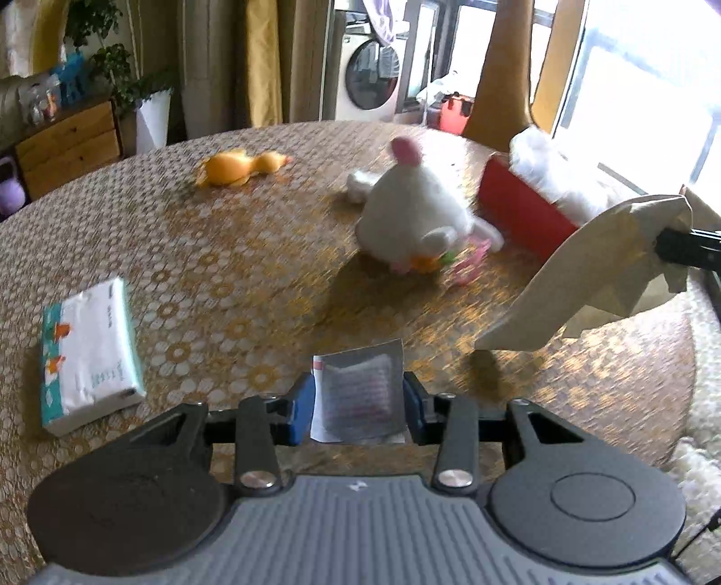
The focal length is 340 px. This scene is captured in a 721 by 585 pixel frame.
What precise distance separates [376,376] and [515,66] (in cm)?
93.0

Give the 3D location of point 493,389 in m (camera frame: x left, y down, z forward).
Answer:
(-0.095, 0.064, 0.217)

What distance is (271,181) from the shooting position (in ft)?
1.29

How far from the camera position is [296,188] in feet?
1.26

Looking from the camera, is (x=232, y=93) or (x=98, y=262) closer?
(x=98, y=262)

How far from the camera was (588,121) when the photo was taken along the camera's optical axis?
175.5cm

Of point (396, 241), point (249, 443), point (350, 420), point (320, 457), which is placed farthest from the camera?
point (396, 241)

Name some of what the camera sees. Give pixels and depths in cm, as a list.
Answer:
- round table [225, 270]: 27.4 cm
- orange rubber duck [234, 169]: 36.8 cm
- white plush toy [414, 221]: 24.4 cm
- small silver packet [358, 392]: 13.9 cm
- tissue pack [90, 351]: 17.4 cm
- beige cloth [599, 270]: 15.2 cm

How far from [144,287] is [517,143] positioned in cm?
44.8

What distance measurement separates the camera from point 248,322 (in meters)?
0.24

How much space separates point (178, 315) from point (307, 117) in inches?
63.13

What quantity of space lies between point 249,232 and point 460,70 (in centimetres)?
279.3

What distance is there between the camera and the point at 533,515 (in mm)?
46

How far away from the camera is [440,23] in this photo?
6.236 ft

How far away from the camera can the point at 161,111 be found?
1.24 m

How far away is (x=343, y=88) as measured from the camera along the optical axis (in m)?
1.58

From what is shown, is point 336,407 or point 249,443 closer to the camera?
point 249,443

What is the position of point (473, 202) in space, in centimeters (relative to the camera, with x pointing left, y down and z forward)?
(-15.1, -12.5, 40.9)
